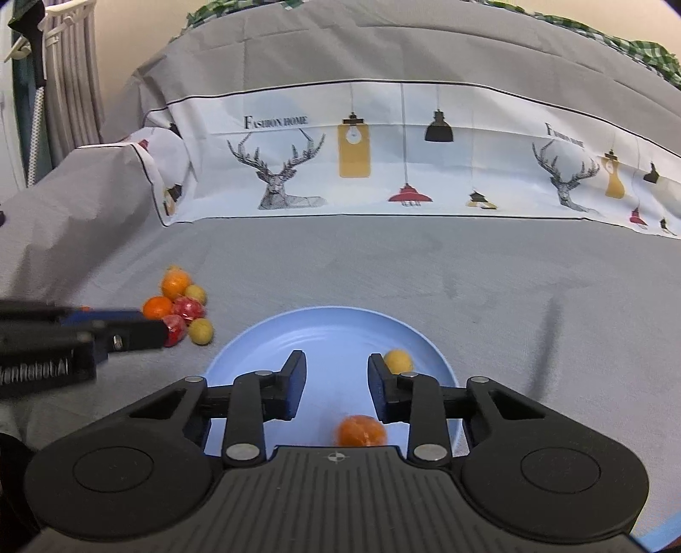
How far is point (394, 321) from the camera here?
0.284m

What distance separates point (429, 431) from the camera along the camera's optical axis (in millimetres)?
65

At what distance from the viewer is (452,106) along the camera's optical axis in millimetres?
518

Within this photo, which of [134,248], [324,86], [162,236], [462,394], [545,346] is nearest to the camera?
[462,394]

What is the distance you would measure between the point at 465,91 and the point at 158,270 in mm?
625

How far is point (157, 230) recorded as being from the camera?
1.675ft

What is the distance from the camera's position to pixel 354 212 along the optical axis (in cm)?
52.9

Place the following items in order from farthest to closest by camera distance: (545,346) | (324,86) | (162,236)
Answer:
(324,86), (162,236), (545,346)

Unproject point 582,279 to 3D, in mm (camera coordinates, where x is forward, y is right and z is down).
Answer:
(352, 345, -8)

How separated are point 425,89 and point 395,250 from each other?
13.85 inches

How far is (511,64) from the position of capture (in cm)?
46.1

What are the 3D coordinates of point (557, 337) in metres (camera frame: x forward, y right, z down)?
(0.277, 0.232, 0.056)

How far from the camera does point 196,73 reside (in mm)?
523

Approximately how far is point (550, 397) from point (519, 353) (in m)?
0.059

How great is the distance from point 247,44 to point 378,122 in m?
0.333

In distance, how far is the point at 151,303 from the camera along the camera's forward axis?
1.026ft

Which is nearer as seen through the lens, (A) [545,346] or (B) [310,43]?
(A) [545,346]

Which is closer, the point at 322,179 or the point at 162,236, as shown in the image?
the point at 162,236

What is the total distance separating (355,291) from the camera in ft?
1.193

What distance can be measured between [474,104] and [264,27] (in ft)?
1.508

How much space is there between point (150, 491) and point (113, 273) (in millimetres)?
474

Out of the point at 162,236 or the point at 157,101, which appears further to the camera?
the point at 157,101

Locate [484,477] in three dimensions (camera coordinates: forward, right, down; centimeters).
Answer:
(4.7, 2.7, 3.5)
